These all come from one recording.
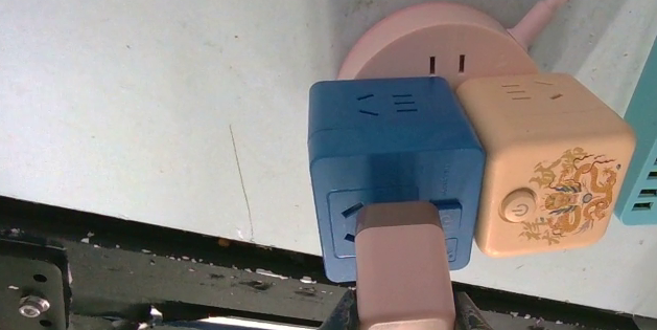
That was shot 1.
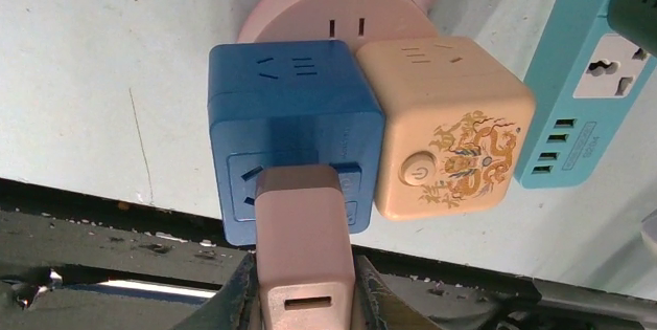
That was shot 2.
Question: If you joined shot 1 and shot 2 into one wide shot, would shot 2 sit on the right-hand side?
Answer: Yes.

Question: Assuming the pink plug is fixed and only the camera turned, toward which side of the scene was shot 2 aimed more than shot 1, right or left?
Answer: Right.

